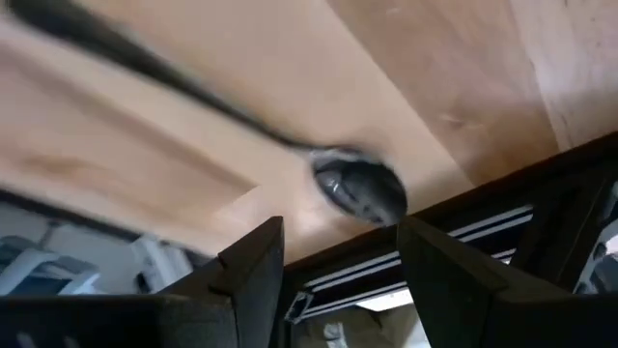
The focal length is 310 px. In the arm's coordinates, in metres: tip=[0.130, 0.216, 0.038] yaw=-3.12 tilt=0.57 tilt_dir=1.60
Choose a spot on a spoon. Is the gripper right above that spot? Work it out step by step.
Spoon: pixel (357, 187)
Spot straight below the gripper: (336, 123)
Error right in the image ≈ 0.014 m
Error up in the image ≈ -0.045 m
Image right, in the arm's axes = (cos(yaw), sin(yaw)) = (cos(-3.12), sin(-3.12)) = (-1.000, -0.022)
Image up, in the arm's axes = (-sin(yaw), cos(yaw)) = (0.022, -1.000)
Move = error right * image right + error up * image up = 0.014 * (-1.000, -0.022) + (-0.045) * (0.022, -1.000) = (-0.015, 0.045) m
Target = tip + move = (0.130, 0.216) + (-0.015, 0.045) = (0.115, 0.261) m
Length of the move = sqrt((-0.015)^2 + 0.045^2) = 0.047 m
Lined up (within 0.02 m)? 0.047 >= 0.02, so no
